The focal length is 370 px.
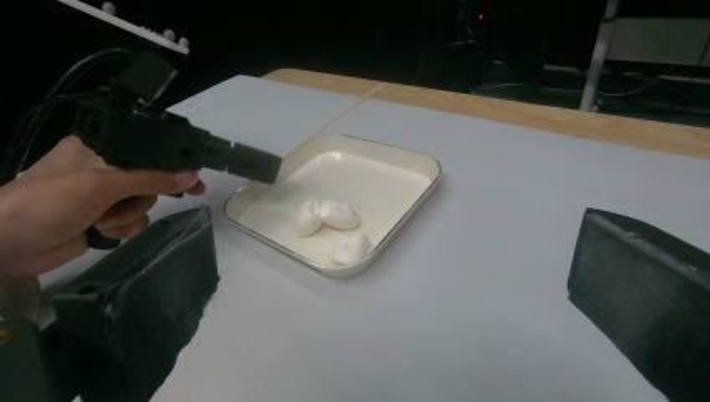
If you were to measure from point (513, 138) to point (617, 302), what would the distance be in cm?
31.9

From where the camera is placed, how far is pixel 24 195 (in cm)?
21.9

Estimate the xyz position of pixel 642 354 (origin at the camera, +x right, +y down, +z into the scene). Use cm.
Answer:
(5.6, 3.0, 7.0)

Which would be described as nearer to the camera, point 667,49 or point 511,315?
point 511,315

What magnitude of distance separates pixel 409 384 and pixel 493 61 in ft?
7.200

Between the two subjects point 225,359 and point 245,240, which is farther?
point 245,240

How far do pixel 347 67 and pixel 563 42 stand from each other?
1.041 meters

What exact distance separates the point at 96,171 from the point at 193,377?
14.4cm

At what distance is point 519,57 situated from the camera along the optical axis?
1.710 metres

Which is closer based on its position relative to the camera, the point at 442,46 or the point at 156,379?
the point at 156,379

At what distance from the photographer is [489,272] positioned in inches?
9.48

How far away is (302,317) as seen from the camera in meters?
0.235

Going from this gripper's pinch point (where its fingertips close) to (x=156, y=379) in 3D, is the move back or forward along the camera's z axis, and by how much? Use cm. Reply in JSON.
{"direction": "back", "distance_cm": 4.5}

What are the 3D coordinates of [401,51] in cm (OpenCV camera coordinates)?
(20.1, -64.6, 156.9)

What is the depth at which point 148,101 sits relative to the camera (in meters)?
0.247

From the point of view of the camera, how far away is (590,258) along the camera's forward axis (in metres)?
0.081

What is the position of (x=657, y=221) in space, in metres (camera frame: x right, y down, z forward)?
(0.212, 0.015, 0.253)

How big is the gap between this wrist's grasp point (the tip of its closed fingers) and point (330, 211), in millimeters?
172

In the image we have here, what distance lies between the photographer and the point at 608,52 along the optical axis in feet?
4.595

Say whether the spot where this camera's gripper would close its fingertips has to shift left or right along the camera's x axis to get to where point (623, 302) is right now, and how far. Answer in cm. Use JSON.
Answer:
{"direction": "right", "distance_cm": 4.6}

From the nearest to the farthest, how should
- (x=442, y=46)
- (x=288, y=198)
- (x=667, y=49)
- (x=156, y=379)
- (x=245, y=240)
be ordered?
1. (x=156, y=379)
2. (x=245, y=240)
3. (x=288, y=198)
4. (x=667, y=49)
5. (x=442, y=46)

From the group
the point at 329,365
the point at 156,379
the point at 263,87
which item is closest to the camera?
the point at 156,379

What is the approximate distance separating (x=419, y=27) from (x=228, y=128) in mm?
1272

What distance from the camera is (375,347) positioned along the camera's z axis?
8.32 inches

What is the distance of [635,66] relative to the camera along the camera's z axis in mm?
1638

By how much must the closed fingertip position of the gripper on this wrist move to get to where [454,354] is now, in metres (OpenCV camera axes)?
(0.047, 0.079, 0.089)

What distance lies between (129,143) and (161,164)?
23 mm
